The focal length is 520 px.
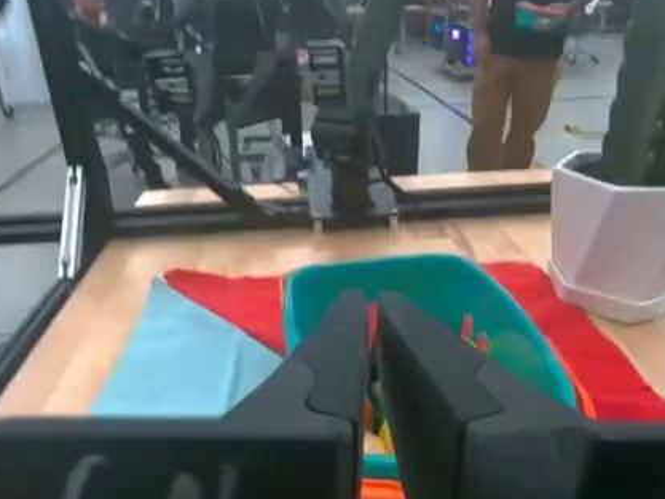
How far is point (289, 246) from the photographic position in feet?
2.265

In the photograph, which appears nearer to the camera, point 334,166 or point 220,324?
point 220,324

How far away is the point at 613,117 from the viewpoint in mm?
490

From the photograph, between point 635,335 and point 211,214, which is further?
point 211,214

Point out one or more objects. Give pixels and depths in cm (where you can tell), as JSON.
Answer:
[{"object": "basket", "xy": [512, 318], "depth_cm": 36.9}, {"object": "person", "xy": [528, 32]}]

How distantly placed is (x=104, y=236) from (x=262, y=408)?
732 mm

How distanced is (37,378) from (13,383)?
0.020 metres

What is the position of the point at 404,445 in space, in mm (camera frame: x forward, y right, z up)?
(87, 12, -33)

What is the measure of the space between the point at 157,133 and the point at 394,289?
39.3 centimetres

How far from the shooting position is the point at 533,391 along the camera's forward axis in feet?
0.224

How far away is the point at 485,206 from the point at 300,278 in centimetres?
42.0

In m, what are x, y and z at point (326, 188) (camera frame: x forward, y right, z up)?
(0.806, -0.011, 0.095)

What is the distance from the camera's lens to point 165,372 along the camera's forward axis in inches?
18.23

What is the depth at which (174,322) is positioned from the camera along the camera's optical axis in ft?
1.745

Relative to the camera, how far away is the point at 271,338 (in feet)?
1.636

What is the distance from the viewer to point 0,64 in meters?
4.275

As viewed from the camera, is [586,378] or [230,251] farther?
[230,251]

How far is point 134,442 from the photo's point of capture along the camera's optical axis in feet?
0.111
